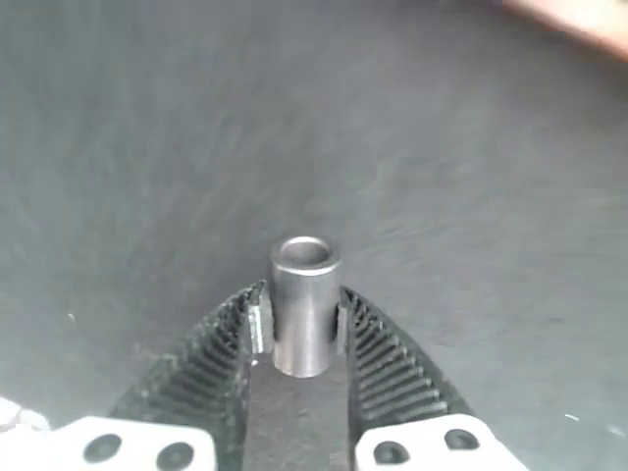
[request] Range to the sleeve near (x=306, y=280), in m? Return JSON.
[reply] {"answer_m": 0.117}
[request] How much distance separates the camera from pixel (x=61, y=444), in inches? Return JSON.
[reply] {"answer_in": 2.8}
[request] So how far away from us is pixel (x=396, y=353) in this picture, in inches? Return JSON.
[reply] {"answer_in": 4.0}
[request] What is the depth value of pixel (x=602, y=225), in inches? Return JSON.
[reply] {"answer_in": 5.3}
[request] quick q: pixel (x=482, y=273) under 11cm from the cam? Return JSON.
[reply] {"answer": false}
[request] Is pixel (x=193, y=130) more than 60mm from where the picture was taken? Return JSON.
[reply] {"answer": true}
